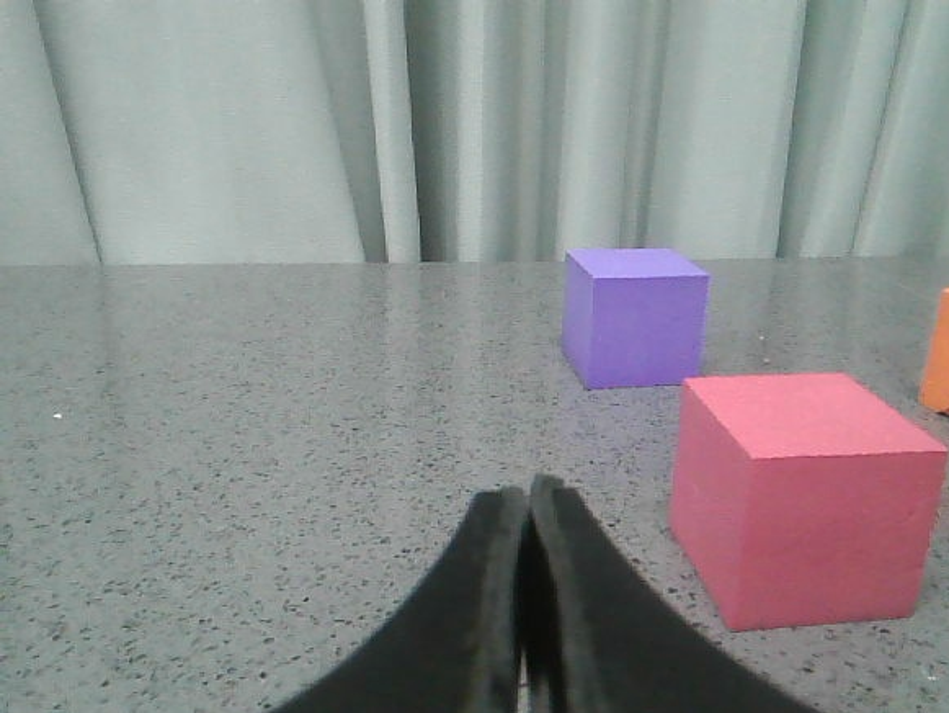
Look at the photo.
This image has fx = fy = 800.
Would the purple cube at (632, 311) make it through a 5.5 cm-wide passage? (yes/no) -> no
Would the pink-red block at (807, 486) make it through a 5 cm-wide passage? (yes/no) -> no
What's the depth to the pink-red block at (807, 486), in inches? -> 9.0
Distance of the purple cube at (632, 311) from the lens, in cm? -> 40.0
